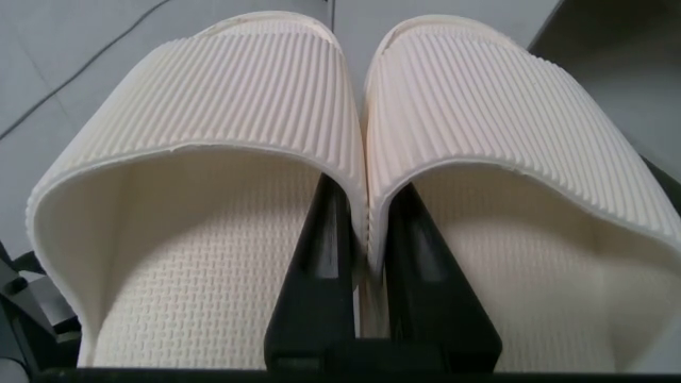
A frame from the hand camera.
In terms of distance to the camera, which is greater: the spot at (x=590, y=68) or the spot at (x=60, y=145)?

The spot at (x=60, y=145).

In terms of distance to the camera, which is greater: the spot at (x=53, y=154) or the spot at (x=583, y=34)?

The spot at (x=53, y=154).

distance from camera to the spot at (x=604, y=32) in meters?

About 0.43 m.

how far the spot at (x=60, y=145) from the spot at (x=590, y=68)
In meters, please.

About 0.95 m.

